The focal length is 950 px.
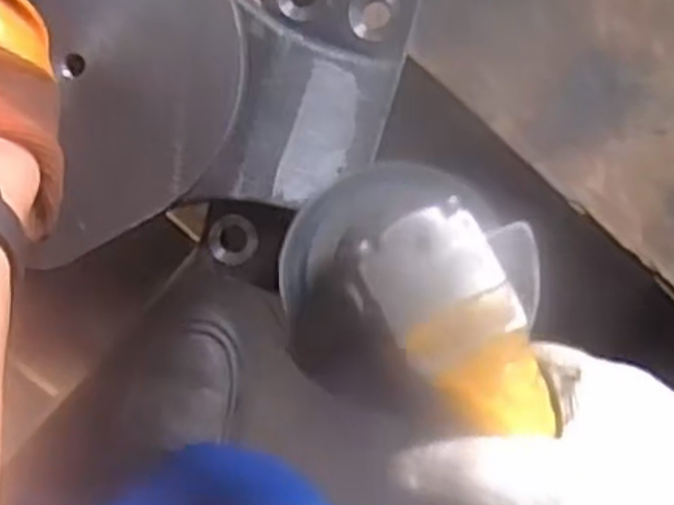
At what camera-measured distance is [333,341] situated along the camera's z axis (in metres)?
0.396

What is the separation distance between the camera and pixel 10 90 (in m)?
0.351

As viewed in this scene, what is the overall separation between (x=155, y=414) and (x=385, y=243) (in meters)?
0.273

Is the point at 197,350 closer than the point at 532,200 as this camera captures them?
No

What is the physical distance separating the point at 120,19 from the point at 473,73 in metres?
0.185

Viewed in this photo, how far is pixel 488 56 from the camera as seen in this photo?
19.03 inches

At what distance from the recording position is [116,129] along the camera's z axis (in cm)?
38.9

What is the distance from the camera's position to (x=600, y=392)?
12.85 inches

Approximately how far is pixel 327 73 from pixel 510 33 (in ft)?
0.435

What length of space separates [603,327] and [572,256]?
4.1cm

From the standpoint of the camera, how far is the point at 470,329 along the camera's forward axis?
317 millimetres

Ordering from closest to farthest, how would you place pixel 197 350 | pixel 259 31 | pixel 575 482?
pixel 575 482
pixel 259 31
pixel 197 350

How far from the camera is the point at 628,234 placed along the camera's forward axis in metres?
0.502

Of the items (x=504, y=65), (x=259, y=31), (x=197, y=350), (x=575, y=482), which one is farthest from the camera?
(x=197, y=350)

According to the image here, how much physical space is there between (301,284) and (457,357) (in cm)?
9.8

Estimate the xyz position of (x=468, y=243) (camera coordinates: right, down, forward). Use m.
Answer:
(0.044, -0.003, 0.324)

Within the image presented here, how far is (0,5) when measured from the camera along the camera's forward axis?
1.176 ft

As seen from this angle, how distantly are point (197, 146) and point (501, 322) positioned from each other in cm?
14.8

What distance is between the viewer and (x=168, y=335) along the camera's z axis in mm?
558

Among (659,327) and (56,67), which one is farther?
(659,327)

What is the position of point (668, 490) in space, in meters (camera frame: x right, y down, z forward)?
(0.105, 0.075, 0.306)

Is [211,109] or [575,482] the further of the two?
[211,109]

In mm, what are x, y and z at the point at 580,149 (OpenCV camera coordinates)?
(124, -53, 496)
